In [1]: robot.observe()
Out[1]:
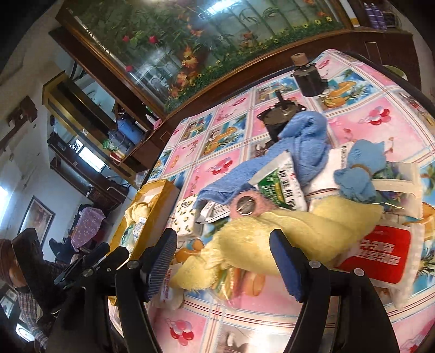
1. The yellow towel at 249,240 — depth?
138 mm
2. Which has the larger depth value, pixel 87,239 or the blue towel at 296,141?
pixel 87,239
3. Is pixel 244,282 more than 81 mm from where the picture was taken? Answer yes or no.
yes
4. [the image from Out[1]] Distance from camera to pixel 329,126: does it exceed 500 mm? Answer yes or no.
no
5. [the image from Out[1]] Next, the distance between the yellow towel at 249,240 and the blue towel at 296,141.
123 mm
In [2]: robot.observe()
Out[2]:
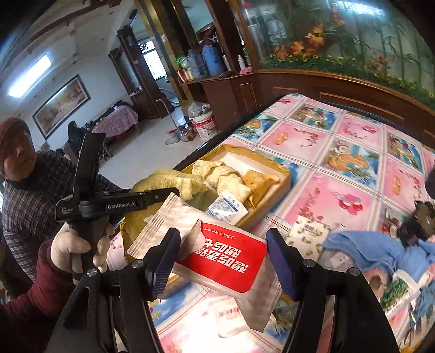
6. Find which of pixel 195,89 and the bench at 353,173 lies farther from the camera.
pixel 195,89
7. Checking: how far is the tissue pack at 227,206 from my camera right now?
258 mm
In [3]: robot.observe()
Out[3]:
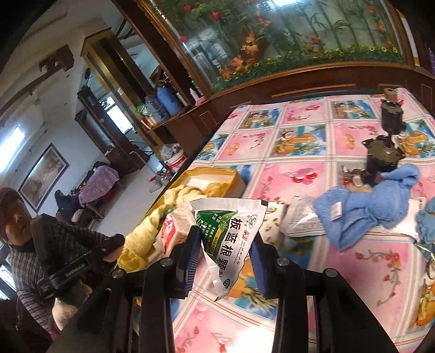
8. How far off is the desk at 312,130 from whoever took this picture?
351 mm
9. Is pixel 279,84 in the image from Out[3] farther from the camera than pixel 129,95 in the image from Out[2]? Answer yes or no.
no
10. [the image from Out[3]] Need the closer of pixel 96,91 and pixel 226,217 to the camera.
pixel 226,217
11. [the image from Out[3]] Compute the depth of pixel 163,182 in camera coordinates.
2271 mm
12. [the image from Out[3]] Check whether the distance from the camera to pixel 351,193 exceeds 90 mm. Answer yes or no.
yes
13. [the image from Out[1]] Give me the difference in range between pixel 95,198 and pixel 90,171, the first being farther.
581 mm
